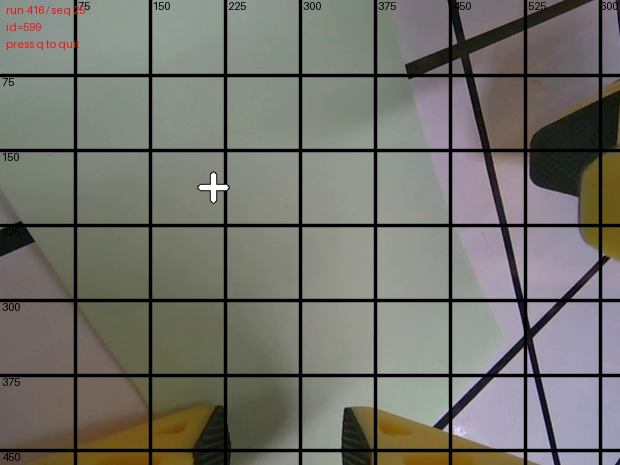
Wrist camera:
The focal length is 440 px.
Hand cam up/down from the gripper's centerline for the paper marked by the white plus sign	up
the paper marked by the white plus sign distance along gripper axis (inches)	0.7
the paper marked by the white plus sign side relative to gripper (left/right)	left
